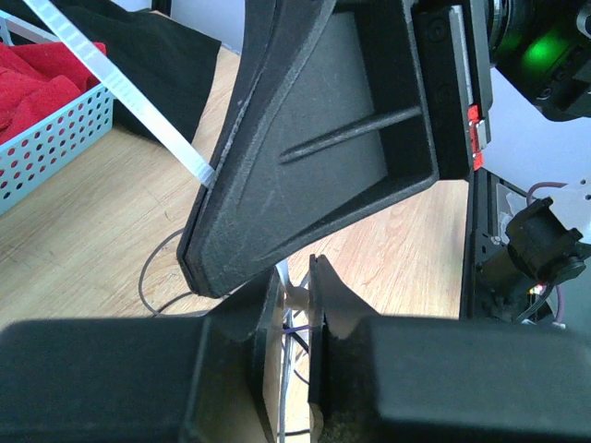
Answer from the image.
[INFO] nearer item, the spot at pixel [91, 305] vs the spot at pixel [410, 178]: spot at pixel [410, 178]
[INFO] the spot at pixel [436, 35] camera depth (inches): 4.0
[INFO] distance from camera to the spot at pixel [275, 332] (inches): 3.7
[INFO] the spot at pixel [8, 202] depth (inches): 13.6
[INFO] the spot at pixel [530, 124] depth value (inches): 26.0
[INFO] camera-to-spot at pixel [100, 61] distance (inches): 3.2
[INFO] the spot at pixel [275, 332] to the spot at pixel [436, 35] dist (inches): 3.7
[INFO] measured distance the spot at pixel [410, 178] to the spot at pixel [100, 61] (inches): 3.5
